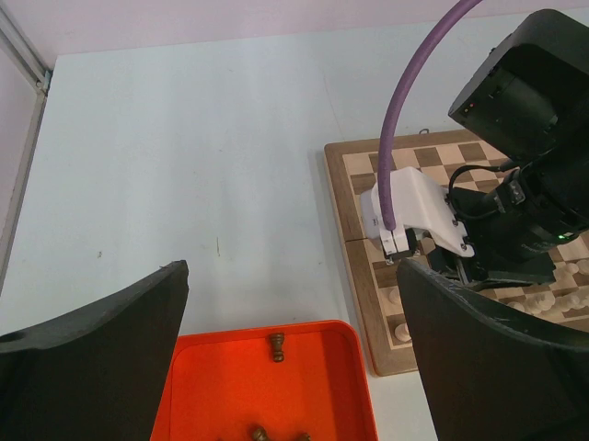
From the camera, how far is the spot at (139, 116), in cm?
52.0 centimeters
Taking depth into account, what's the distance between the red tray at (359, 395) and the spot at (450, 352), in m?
0.270 meters
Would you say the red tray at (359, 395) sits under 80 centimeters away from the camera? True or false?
True
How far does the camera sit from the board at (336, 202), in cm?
43.2 centimeters
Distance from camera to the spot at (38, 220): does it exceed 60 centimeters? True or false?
False
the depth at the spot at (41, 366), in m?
0.065 meters
